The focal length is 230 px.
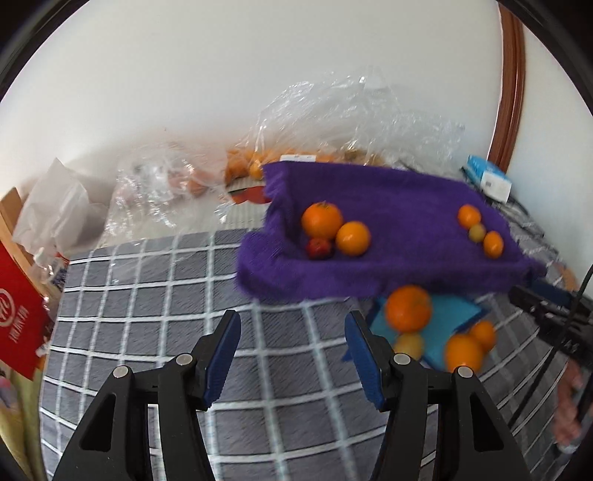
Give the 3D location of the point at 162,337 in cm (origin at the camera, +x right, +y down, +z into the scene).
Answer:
(-11.1, 6.8, 16.2)

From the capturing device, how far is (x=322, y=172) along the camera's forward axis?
311 millimetres

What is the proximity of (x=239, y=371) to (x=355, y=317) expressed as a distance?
0.097 meters

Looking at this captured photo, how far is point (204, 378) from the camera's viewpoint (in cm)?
6.6

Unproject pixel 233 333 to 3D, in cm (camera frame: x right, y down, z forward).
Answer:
(-2.8, 3.6, 10.0)

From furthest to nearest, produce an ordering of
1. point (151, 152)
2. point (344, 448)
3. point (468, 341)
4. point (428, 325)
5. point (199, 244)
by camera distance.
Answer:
1. point (151, 152)
2. point (199, 244)
3. point (428, 325)
4. point (468, 341)
5. point (344, 448)

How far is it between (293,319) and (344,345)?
0.152 feet

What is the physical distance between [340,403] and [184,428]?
0.396ft

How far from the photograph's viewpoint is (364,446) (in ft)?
0.348

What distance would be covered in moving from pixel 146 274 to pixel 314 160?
0.924 ft

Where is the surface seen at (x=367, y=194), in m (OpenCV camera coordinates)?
(0.109, -0.091, 0.312)

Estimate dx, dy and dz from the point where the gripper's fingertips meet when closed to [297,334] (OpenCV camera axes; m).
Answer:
(0.004, 0.026, 0.041)

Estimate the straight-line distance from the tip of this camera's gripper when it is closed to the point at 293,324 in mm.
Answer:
51

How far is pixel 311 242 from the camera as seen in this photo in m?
0.215

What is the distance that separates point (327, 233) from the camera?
8.67 inches

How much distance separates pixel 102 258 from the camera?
20.4 centimetres

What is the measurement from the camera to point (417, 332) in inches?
6.14

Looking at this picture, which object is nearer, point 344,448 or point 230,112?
point 344,448

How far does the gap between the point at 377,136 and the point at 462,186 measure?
180mm

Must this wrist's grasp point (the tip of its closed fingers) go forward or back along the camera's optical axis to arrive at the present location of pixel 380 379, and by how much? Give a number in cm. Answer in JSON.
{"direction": "back", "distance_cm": 6.4}

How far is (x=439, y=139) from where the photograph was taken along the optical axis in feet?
1.126

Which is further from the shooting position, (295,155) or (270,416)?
(295,155)

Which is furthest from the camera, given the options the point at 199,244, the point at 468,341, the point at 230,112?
the point at 230,112

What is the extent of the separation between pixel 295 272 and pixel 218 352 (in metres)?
0.103

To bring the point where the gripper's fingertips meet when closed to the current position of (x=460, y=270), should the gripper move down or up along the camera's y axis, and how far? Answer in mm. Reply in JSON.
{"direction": "up", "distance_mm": 22}

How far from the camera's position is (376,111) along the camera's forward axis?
346 mm

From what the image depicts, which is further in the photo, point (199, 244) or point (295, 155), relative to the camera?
point (295, 155)
